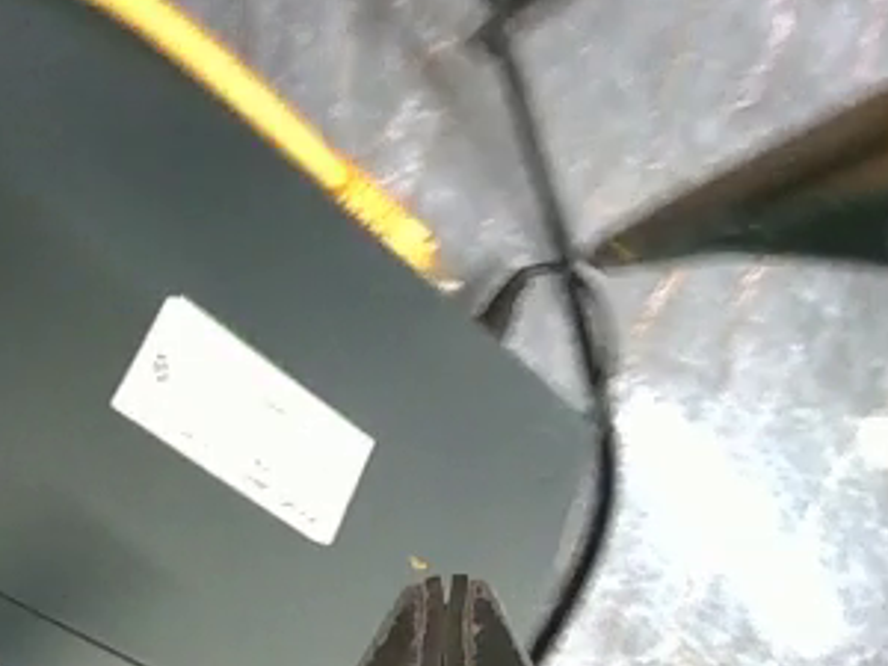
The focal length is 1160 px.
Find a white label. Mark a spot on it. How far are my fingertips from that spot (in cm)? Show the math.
Where the fingertips would meet: at (444, 605), depth: about 14.9 cm
White label: at (199, 389), depth: about 18.8 cm
Ahead = object depth - fingertip depth = 18.8 - 14.9 = 3.9 cm
Right of the fingertips: about -4.0 cm
Down from the fingertips: about -3.0 cm
Total distance = sqrt(ahead^2 + right^2 + down^2) = sqrt(3.9^2 + (-4.0)^2 + (-3.0)^2) = 6.3 cm
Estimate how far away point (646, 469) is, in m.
0.304
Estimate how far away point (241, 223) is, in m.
0.192
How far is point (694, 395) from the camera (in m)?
0.313
